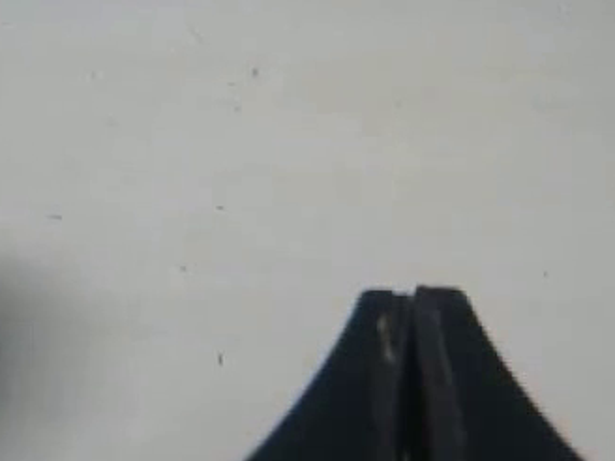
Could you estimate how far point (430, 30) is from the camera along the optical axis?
21.52 inches

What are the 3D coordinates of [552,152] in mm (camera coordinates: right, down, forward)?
(121, -38, 449)

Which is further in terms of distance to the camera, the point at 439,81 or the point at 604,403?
the point at 439,81

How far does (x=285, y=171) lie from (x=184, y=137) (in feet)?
0.196

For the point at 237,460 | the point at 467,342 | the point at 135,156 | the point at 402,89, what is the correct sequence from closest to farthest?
the point at 467,342, the point at 237,460, the point at 135,156, the point at 402,89

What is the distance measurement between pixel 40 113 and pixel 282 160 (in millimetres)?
134

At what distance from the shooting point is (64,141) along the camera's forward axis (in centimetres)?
47.6

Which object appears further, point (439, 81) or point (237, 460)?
point (439, 81)

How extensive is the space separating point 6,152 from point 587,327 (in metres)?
0.288

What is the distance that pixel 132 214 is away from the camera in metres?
0.430

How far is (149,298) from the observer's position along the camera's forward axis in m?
0.389

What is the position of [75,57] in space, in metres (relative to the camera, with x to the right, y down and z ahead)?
(-0.131, -0.099, 0.537)

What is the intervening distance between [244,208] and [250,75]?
0.116 metres

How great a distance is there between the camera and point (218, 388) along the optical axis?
1.156ft

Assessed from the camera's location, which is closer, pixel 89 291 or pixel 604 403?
pixel 604 403

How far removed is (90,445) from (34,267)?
3.87 inches

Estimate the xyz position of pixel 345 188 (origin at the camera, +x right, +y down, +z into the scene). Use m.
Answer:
(0.018, -0.020, 0.437)

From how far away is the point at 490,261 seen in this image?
394mm

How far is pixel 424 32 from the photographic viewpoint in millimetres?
545

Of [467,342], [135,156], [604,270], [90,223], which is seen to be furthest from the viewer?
[135,156]

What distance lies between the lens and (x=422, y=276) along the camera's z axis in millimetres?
389

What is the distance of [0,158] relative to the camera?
1.533 feet

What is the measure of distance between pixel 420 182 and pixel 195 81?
151mm
